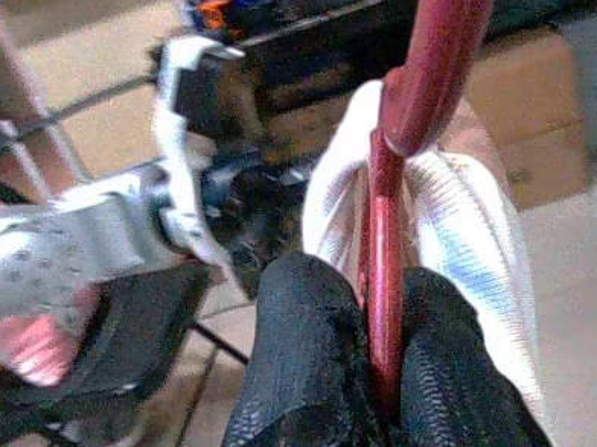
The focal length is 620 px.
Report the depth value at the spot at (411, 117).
68 mm.
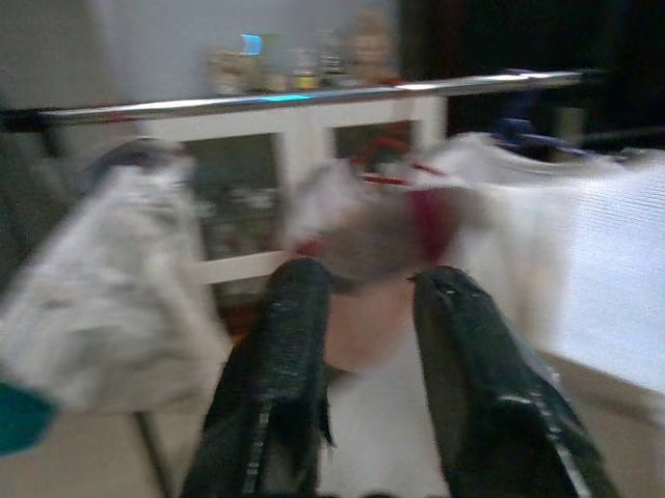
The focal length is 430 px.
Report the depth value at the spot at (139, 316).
441 mm.
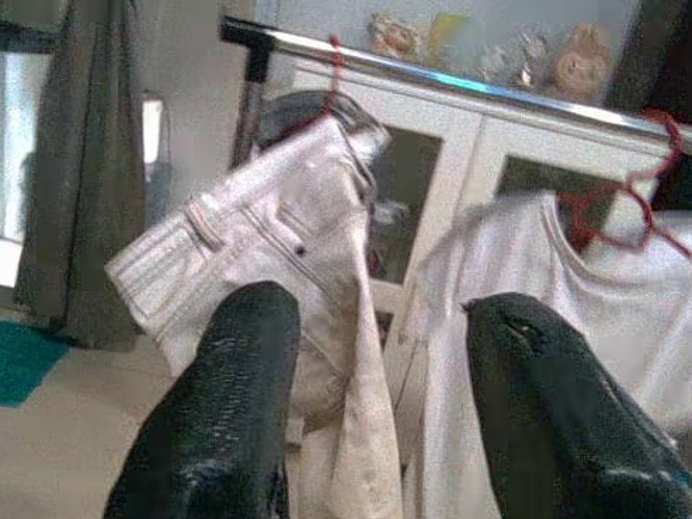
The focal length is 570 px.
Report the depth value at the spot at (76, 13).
1189 mm.
